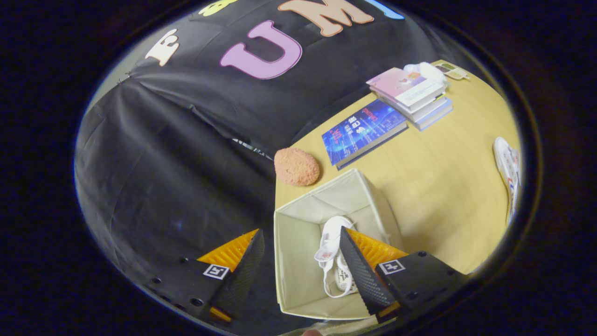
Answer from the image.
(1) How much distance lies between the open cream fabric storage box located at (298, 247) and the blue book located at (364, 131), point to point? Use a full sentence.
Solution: The actual distance between the open cream fabric storage box located at (298, 247) and the blue book located at (364, 131) is close to 0.393 metres.
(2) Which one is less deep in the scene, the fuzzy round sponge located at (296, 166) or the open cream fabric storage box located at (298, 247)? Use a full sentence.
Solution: Between the fuzzy round sponge located at (296, 166) and the open cream fabric storage box located at (298, 247), the one closer to the camera is the open cream fabric storage box.
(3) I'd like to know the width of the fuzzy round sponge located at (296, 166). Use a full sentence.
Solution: The fuzzy round sponge located at (296, 166) measures 0.165 metres across.
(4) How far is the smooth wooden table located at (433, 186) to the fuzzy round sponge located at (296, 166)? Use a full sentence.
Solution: A straight line from the smooth wooden table located at (433, 186) to the fuzzy round sponge located at (296, 166) would be 0.394 metres long.
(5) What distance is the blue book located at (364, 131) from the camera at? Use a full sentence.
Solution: The camera depth at the blue book located at (364, 131) is 0.412 metres.
